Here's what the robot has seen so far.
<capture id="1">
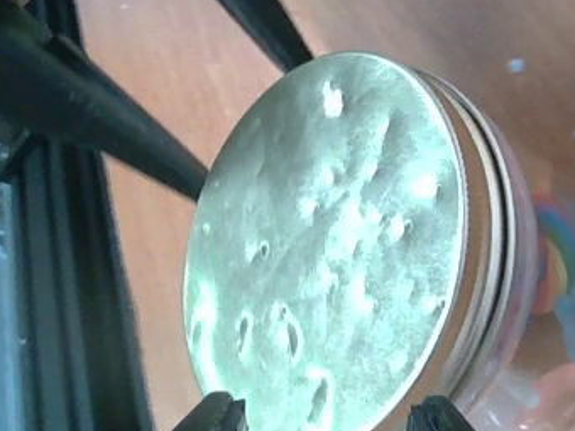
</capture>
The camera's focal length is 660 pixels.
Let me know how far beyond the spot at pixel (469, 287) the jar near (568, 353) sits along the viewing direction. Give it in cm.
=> 4.1cm
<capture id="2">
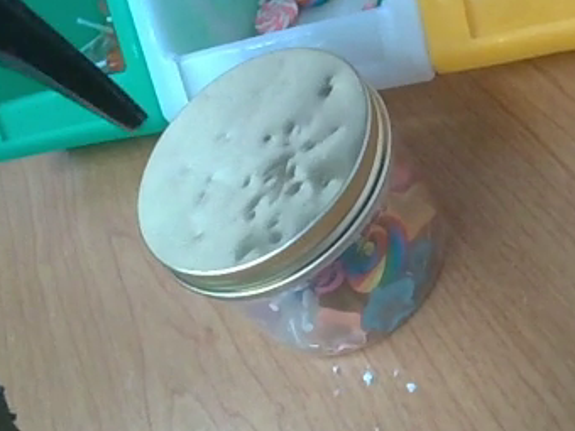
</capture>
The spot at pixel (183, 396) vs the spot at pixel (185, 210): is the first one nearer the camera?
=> no
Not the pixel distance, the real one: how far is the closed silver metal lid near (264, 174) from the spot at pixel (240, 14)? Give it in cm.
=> 16.3cm
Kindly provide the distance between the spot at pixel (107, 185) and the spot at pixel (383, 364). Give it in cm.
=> 18.6cm
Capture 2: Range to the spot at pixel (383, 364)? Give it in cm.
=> 21.6cm
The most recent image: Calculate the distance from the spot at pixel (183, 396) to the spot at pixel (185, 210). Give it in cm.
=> 8.7cm
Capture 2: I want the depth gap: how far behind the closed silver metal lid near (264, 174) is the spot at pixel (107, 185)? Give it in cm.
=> 15.2cm
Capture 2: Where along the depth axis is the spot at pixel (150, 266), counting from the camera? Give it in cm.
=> 29.6cm
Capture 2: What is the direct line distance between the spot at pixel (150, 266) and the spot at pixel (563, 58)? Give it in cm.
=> 19.1cm
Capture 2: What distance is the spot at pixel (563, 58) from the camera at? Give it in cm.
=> 23.9cm
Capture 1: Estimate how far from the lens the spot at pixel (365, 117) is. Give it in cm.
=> 12.2cm
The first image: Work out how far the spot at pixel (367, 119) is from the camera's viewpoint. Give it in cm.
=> 12.2cm
